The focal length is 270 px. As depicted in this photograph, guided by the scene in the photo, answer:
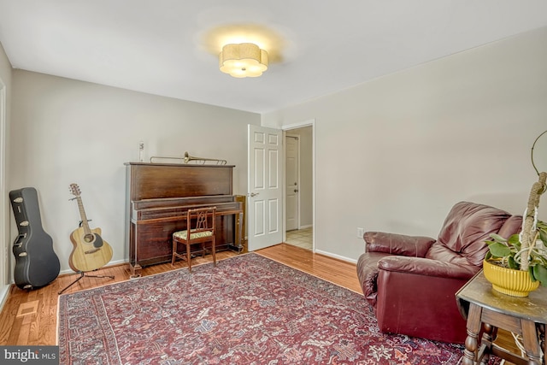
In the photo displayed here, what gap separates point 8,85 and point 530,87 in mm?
4825

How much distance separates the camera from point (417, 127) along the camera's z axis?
2.91 m

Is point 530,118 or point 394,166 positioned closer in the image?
point 530,118

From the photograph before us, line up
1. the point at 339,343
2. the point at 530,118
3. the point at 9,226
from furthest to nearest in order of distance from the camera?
the point at 9,226
the point at 530,118
the point at 339,343

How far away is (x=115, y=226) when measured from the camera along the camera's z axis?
3.55 meters

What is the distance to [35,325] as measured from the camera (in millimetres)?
2090

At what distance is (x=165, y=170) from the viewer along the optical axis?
3703mm

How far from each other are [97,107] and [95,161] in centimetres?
69

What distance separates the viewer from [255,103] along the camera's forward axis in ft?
14.4

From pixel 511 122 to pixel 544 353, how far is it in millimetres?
1837

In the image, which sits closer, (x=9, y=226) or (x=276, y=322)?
(x=276, y=322)

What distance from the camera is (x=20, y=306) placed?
7.82ft

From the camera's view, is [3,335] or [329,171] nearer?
[3,335]

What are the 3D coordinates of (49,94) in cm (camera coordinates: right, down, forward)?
(-259, -102, 309)

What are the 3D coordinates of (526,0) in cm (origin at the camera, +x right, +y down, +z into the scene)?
(170, -122, 179)

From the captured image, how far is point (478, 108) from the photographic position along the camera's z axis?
249 centimetres

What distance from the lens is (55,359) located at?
5.57ft

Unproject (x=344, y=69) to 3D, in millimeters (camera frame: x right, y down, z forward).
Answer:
(786, -1257, 2971)

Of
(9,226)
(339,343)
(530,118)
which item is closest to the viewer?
(339,343)

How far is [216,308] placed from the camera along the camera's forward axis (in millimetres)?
2357

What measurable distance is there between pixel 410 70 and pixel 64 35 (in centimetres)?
334

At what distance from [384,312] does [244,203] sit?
3.07m

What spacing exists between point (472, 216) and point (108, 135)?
4.06 metres
